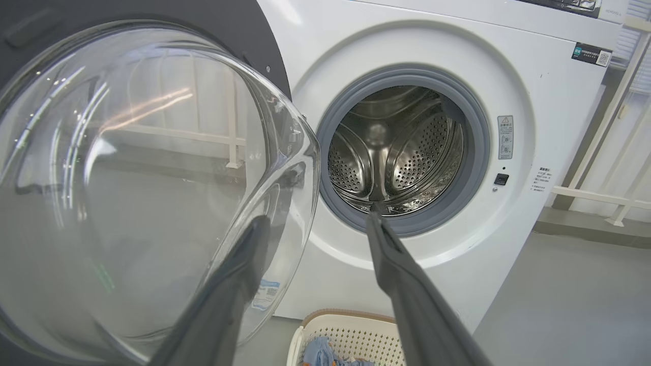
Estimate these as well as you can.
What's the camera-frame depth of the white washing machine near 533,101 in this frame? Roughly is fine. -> ~0.39 metres.
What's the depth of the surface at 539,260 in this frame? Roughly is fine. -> ~0.98 metres.
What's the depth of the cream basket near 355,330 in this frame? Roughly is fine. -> ~0.53 metres.
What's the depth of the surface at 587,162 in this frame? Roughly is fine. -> ~1.15 metres.
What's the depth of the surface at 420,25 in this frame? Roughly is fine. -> ~0.37 metres.
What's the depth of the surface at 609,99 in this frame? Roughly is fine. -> ~1.04 metres.
